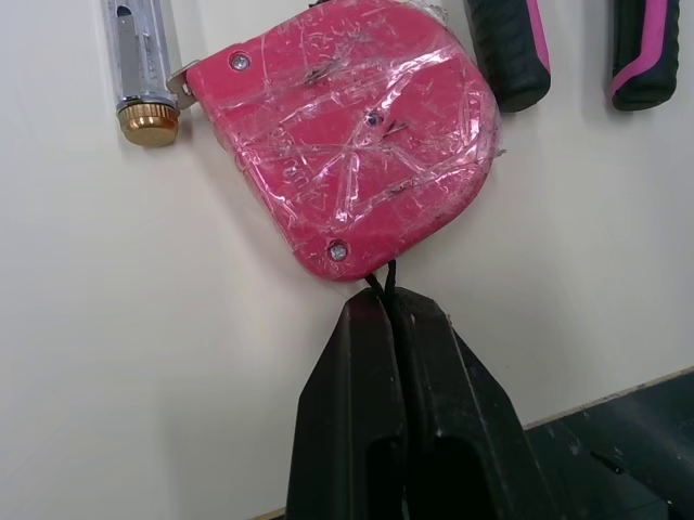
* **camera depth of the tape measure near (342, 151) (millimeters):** 90
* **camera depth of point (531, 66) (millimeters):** 100
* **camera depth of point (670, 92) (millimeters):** 103
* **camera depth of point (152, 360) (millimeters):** 94
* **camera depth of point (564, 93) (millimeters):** 111
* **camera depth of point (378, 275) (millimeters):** 100
